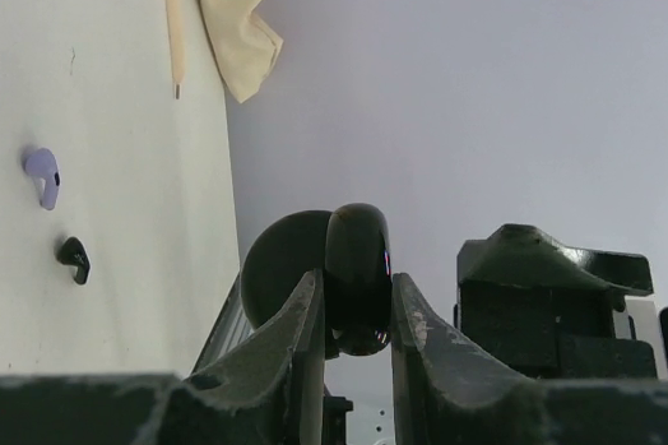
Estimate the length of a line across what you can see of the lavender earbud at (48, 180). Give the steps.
Real span ≈ 2.6 cm
Edges: (34, 152), (57, 199)
Span in pixels = √((57 − 34)² + (199 − 152)²) = 52 px
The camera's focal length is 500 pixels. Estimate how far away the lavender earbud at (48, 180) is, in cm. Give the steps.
Distance from the camera = focal length × real span / span in pixels = 500 × 2.6 / 52 = 25.0 cm
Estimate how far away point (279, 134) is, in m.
0.729
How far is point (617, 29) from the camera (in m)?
0.696
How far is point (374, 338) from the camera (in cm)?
14.2
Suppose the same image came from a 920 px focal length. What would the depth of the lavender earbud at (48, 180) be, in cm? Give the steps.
Distance from the camera = focal length × real span / span in pixels = 920 × 2.6 / 52 = 46.0 cm
